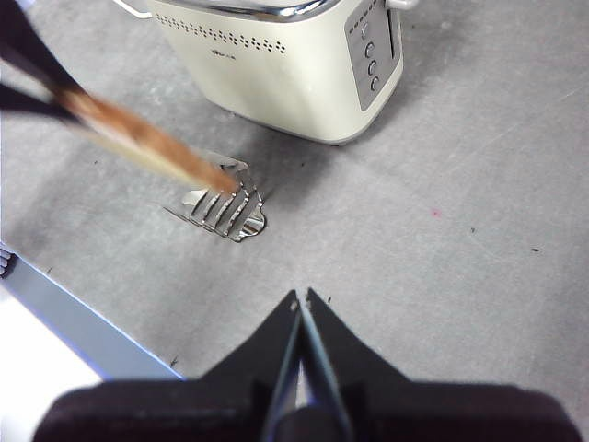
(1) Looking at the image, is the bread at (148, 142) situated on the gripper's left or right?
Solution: left
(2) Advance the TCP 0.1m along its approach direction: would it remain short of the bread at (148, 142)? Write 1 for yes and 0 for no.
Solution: 1
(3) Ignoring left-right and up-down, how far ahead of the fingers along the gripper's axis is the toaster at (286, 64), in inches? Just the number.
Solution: 11.3
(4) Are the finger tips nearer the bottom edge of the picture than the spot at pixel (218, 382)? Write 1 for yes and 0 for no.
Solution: 0
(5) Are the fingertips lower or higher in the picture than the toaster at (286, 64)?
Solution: lower
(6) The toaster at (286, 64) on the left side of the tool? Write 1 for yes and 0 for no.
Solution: 1
